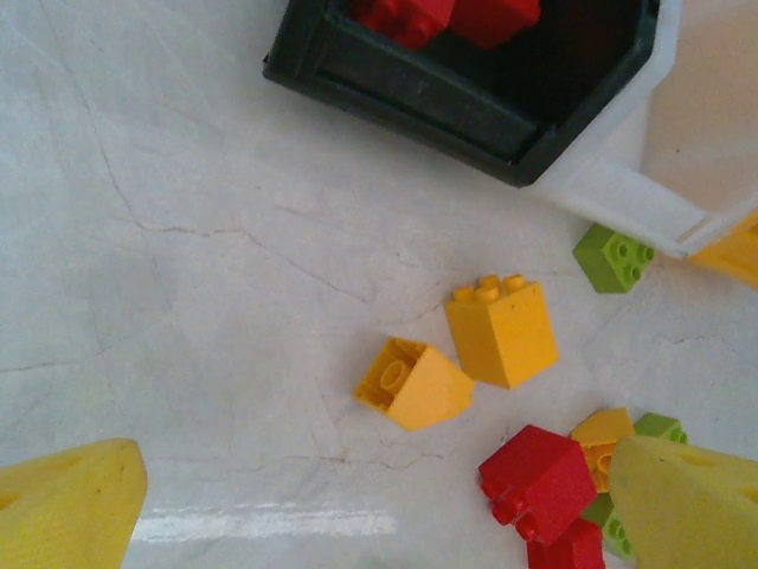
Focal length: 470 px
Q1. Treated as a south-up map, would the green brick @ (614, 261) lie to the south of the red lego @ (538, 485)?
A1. yes

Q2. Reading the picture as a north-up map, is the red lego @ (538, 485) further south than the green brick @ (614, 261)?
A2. yes

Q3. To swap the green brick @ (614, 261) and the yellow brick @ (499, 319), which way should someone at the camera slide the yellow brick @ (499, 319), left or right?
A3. right

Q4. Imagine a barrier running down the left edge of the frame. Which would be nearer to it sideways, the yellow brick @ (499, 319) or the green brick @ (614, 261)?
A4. the yellow brick

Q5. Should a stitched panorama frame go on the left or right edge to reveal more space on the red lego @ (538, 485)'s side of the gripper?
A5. right

